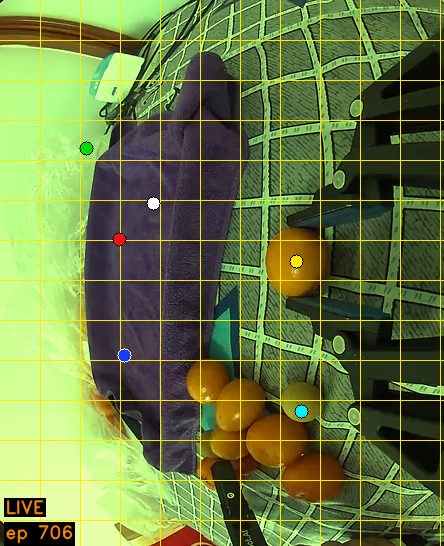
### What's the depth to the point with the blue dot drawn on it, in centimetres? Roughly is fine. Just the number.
29

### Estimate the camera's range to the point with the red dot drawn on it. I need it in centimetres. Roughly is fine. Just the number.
28

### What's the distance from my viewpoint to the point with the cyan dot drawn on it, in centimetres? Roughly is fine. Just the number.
11

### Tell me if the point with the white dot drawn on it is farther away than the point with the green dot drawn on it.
No.

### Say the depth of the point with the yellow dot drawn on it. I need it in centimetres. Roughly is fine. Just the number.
10

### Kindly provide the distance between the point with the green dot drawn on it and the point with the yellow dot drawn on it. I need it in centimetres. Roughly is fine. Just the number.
40

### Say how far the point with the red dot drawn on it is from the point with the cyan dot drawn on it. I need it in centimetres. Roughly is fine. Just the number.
26

